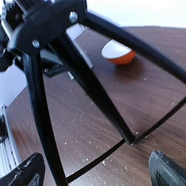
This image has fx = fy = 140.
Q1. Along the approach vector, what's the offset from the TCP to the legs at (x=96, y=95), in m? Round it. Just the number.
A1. 0.07

